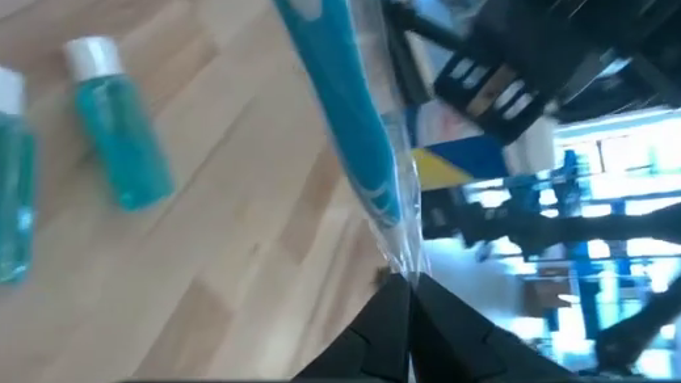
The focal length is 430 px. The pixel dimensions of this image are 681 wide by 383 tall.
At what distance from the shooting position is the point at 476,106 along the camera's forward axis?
9.01 inches

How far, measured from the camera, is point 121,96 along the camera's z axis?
0.23 m

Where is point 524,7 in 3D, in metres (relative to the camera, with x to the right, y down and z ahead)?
(0.082, -0.082, 0.186)

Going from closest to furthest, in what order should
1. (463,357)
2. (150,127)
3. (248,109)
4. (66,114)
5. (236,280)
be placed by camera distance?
(463,357) < (66,114) < (150,127) < (236,280) < (248,109)

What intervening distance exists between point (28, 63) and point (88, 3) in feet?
0.18

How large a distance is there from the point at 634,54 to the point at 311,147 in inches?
11.26

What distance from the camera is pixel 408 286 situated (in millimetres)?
94

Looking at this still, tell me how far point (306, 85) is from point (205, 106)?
5.55 inches

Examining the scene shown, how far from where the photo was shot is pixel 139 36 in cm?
27.5

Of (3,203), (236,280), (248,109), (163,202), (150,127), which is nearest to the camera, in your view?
(3,203)

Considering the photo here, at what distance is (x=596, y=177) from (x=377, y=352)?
4954mm

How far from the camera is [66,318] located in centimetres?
21.5

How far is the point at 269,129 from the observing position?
37.3 cm

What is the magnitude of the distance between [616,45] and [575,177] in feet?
15.51

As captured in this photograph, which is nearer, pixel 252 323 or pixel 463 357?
pixel 463 357

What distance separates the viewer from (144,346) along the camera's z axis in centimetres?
24.8

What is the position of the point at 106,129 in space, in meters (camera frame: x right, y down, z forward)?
(-0.120, -0.032, 0.229)

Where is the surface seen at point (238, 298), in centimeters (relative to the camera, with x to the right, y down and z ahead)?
(-7.4, 7.8, 31.4)

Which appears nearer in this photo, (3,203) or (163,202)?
(3,203)

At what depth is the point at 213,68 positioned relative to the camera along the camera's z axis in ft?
1.07

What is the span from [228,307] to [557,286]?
4.43 m

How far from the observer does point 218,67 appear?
331 mm
